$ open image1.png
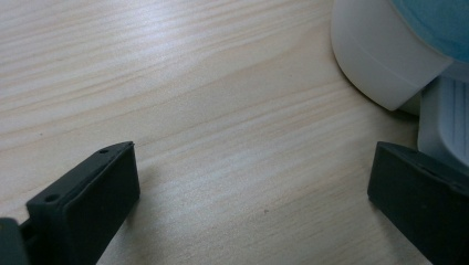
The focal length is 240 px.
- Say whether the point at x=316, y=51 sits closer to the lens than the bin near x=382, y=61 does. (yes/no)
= No
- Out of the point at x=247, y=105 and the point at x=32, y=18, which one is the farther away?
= point at x=32, y=18
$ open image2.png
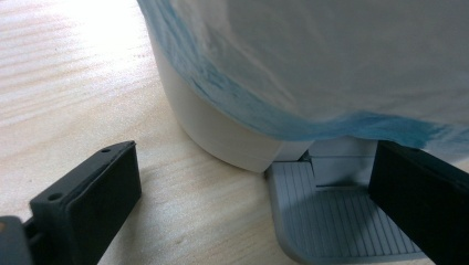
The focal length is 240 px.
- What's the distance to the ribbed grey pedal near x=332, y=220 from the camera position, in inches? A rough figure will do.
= 3
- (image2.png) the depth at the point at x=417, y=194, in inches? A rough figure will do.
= 3
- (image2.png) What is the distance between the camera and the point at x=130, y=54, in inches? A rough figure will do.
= 5
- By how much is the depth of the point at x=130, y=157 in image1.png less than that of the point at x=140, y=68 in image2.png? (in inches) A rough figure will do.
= 2
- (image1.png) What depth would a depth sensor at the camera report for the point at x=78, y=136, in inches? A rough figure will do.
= 4
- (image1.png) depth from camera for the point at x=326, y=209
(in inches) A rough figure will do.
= 4
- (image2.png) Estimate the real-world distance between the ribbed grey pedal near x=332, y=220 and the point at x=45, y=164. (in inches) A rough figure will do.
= 5
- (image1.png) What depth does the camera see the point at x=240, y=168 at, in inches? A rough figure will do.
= 4
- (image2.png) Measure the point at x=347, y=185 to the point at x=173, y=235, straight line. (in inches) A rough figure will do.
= 3
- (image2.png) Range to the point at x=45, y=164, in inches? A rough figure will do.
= 4
